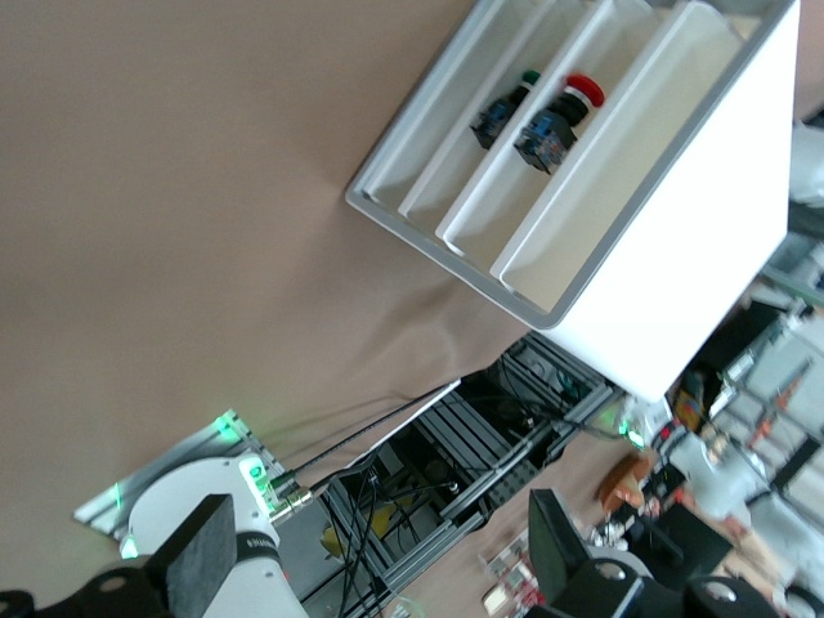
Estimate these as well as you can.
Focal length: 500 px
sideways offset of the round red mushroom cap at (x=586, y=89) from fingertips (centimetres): right by 15.0
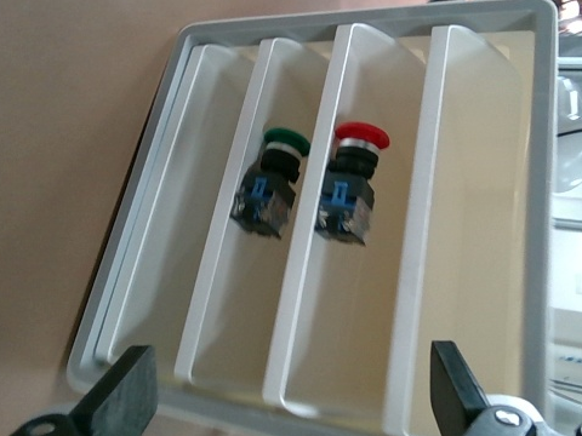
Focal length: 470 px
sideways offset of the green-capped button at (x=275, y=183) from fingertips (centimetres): left by 2.5
